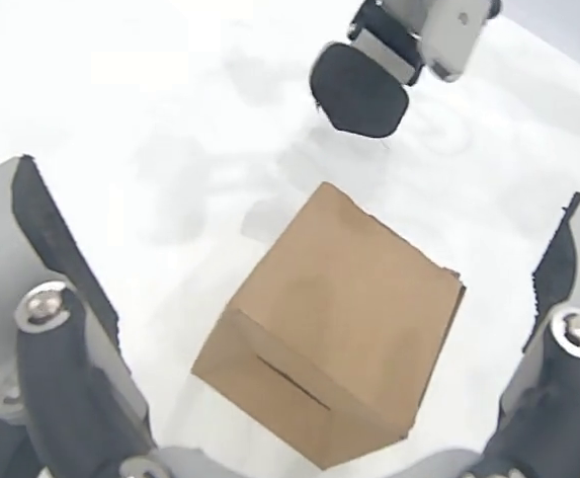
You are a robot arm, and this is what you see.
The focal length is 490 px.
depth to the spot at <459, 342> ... 12 in
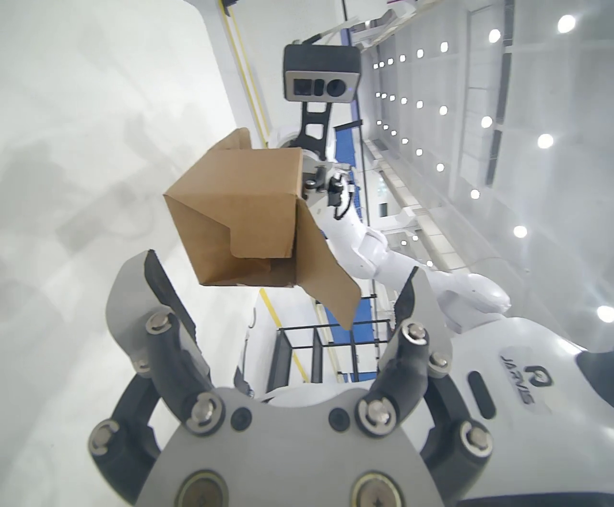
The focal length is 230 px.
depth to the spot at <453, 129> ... 185 in
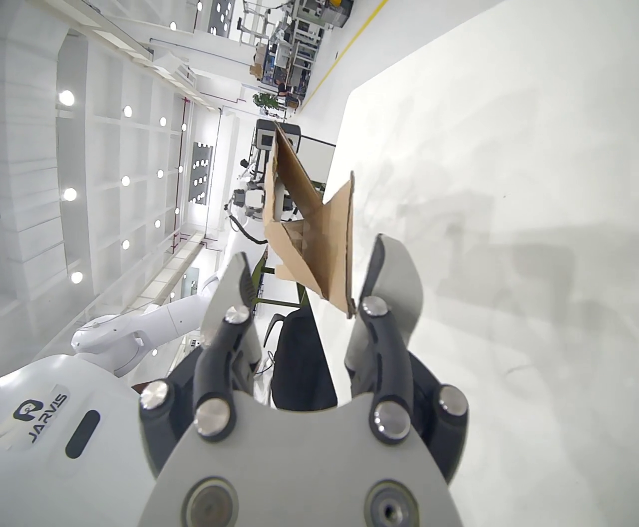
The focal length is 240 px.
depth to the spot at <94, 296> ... 172 in
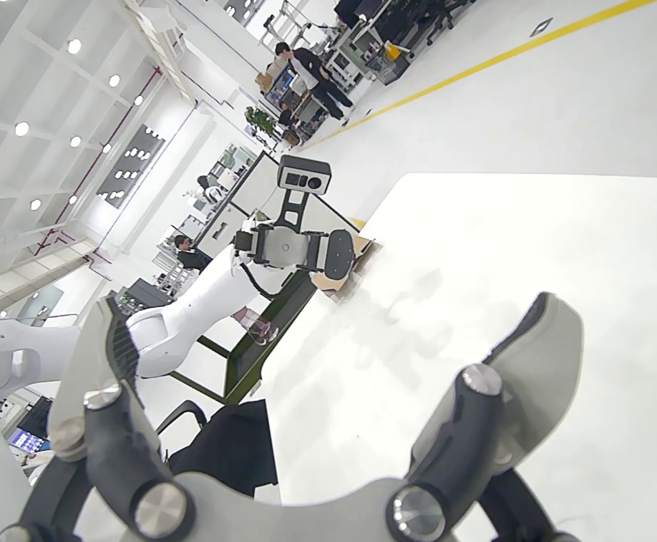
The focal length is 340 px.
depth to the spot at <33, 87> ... 171 in
